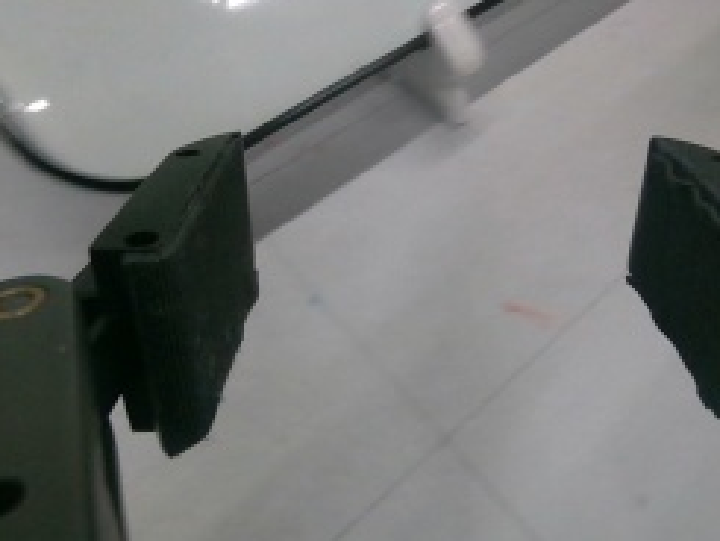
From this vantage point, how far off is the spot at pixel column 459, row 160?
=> 0.198 m
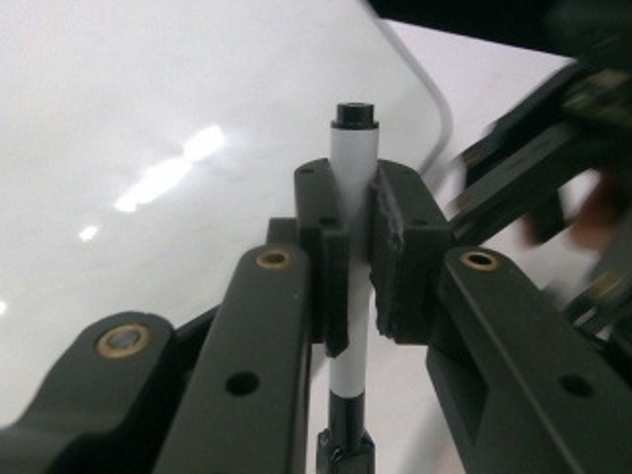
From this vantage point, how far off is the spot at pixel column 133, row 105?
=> 0.197 m
